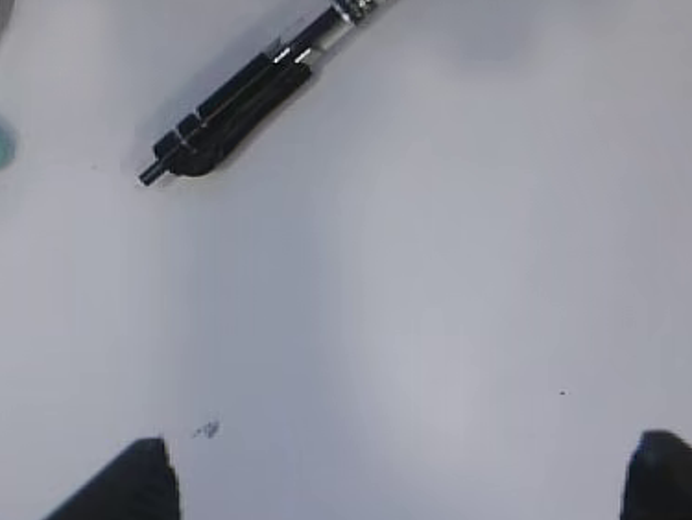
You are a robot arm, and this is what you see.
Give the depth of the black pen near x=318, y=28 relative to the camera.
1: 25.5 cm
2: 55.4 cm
1
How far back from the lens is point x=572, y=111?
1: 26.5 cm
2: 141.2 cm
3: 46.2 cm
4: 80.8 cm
1
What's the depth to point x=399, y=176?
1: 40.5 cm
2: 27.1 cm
2
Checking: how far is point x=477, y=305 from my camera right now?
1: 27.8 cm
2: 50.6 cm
1
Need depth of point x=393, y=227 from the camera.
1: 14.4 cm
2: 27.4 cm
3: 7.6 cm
2
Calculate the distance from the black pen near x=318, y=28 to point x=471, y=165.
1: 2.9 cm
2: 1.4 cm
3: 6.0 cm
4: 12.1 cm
3
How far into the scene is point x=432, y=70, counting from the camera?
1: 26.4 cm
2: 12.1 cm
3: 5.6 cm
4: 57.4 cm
1
